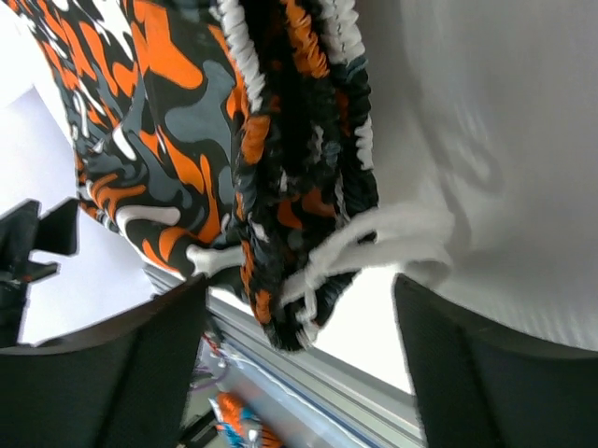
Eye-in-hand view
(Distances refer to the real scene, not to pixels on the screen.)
From the spot at column 292, row 122 to the spot at column 156, row 170 it is 16 centimetres.
How much farther the spot at column 404, row 385 is than the spot at column 472, row 410 from the camera: 16 centimetres.
The spot at column 549, row 304 lies at roughly 13 centimetres from the camera.
The estimated depth of the spot at column 156, row 170 from the camera is 24 centimetres.
Comparing the spot at column 292, row 122 with the spot at column 75, row 60, the object at greater depth is the spot at column 75, row 60.
The distance from the camera to the spot at column 348, row 185 comes out to 12 centimetres.
